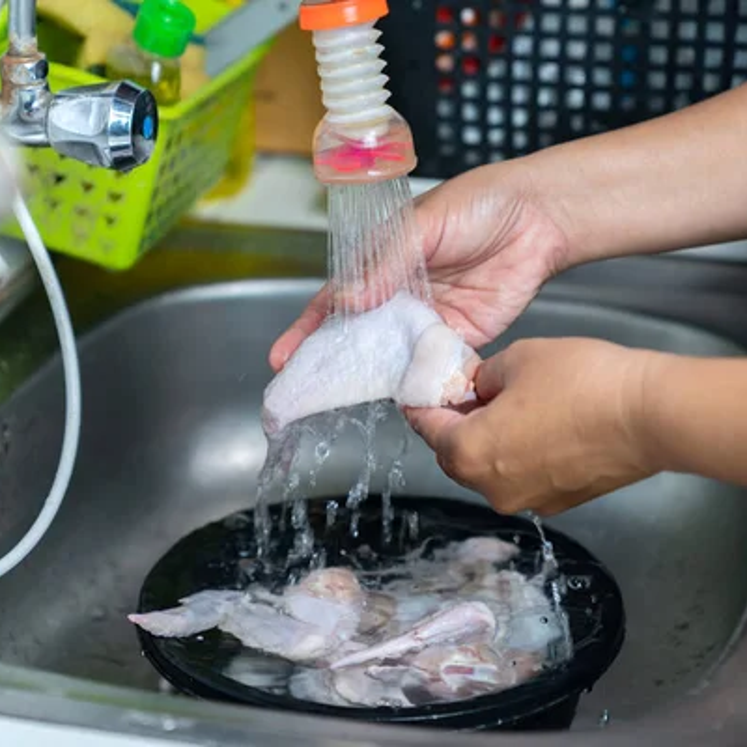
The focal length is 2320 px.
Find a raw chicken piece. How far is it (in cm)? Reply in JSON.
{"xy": [269, 619], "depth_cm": 124.2}
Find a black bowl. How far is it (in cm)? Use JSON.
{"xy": [404, 535], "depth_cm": 135.3}
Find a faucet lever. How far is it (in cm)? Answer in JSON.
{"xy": [105, 124], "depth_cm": 118.0}
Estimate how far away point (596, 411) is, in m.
1.104
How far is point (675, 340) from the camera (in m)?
1.432
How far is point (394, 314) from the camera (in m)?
1.258
